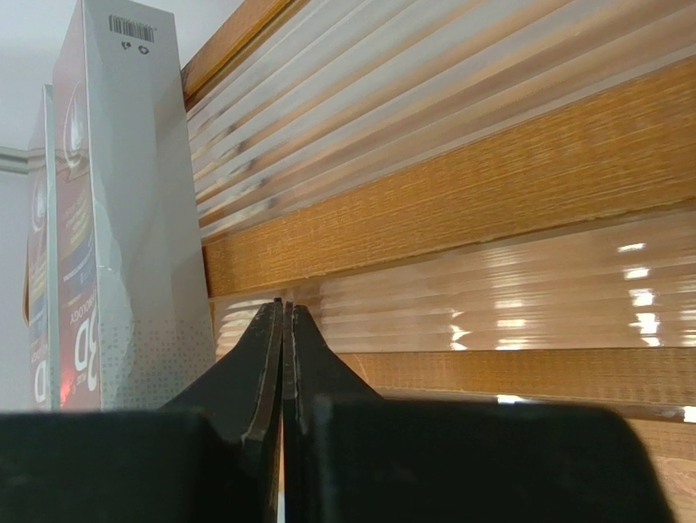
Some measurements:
Would you say pixel [600, 431] or pixel [268, 248] is farther from the camera?
Answer: pixel [268, 248]
Would you say pixel [332, 372] or pixel [21, 319] is farther from the camera?
Answer: pixel [21, 319]
Would you say pixel [379, 222] or pixel [46, 481] is farther from the camera?
Answer: pixel [379, 222]
How long would a straight line from pixel [16, 29] to pixel [332, 372] be?
Answer: 50.3 centimeters
Compute the depth of pixel [16, 29] in camera coordinates.
Answer: 43.3 centimeters
Compute the norm of the vector from pixel [21, 319] to pixel [268, 248].
Answer: 75.9 centimeters
what is distance between pixel [600, 431] and pixel [379, 222]
Answer: 9.1 centimeters
